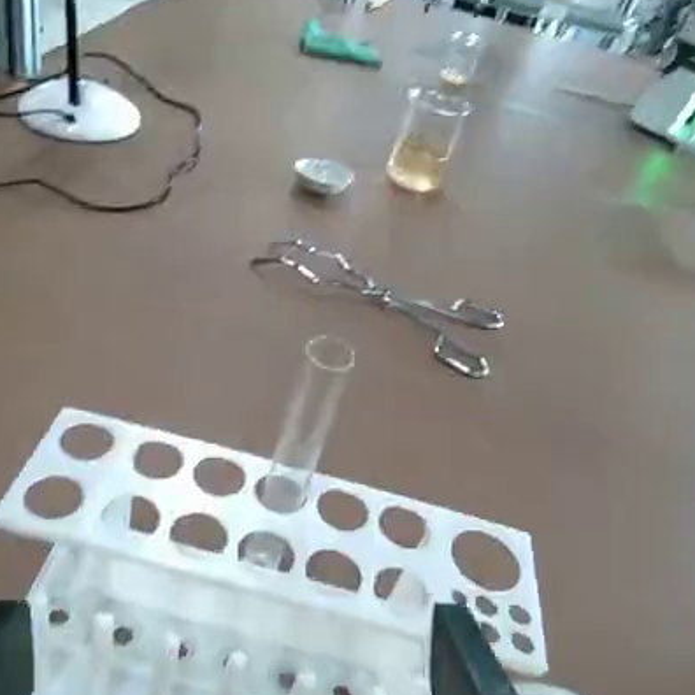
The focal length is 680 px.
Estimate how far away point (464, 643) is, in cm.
11.8
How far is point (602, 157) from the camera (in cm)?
105.9
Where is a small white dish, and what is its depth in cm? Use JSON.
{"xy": [323, 176], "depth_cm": 75.3}
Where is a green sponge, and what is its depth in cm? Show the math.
Position in the image: (323, 44)
Opposite edges: (302, 34), (380, 60)
Size in pixels = sqrt((380 - 302)^2 + (60 - 34)^2) = 82 px
True size: about 15.2 cm
Depth = focal length * true size / size in pixels = 680 * 15.2 / 82 = 126.0 cm
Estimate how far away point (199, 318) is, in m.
0.548
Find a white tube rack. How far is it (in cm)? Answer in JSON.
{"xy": [202, 659], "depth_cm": 30.4}
